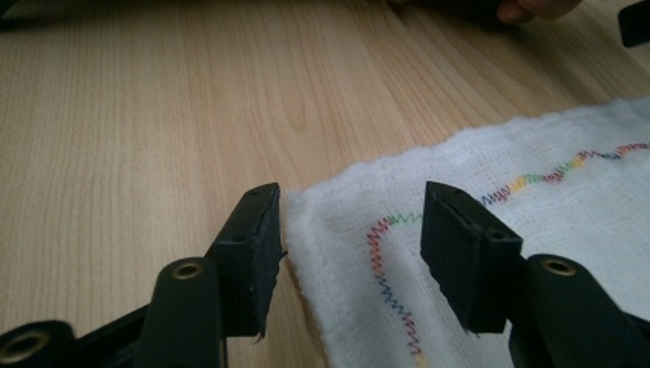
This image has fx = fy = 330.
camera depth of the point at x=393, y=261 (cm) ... 12.1
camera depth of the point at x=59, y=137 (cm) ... 13.4
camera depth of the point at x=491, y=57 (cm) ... 18.3
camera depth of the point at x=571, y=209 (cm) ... 13.9
